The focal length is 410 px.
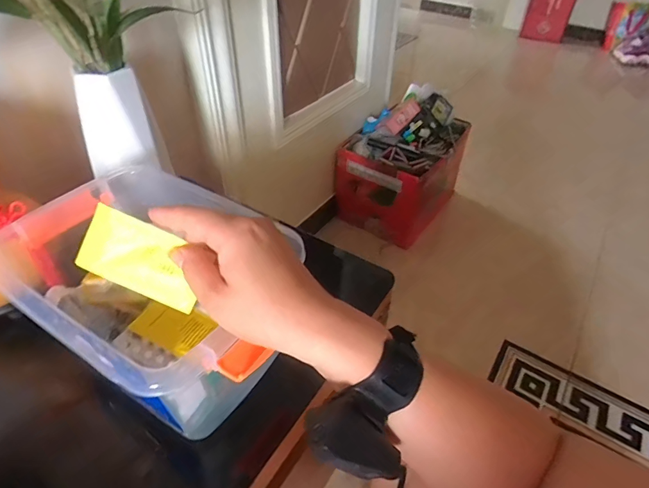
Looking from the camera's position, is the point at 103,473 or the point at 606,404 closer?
the point at 103,473

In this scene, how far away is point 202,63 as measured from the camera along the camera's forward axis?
70.6 centimetres

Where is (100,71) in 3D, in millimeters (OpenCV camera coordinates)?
(-265, -203, 489)

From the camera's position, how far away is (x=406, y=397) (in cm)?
27.7

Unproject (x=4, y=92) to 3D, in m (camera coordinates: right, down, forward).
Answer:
(-0.401, -0.190, 0.519)

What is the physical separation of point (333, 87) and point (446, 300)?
75.5 centimetres

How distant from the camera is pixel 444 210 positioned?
1.198 meters

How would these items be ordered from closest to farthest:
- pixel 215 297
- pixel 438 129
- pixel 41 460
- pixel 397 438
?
1. pixel 215 297
2. pixel 397 438
3. pixel 41 460
4. pixel 438 129

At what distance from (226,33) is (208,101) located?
11.7cm

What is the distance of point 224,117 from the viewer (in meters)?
0.785

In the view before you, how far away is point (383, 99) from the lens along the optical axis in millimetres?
1372

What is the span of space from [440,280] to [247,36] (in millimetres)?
917

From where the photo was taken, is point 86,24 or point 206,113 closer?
point 86,24

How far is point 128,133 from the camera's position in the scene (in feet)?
1.778

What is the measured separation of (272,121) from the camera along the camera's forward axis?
36.42 inches

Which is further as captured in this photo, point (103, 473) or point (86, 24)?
point (103, 473)

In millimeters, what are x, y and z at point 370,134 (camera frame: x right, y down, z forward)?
(139, -330, 1250)

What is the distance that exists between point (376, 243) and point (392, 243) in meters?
0.053

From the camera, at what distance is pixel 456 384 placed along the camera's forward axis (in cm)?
29.9

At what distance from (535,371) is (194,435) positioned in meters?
0.866

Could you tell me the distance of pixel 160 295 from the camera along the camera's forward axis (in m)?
0.308

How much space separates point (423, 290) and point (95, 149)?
108.3cm

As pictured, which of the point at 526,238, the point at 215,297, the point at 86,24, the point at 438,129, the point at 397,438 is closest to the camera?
the point at 215,297
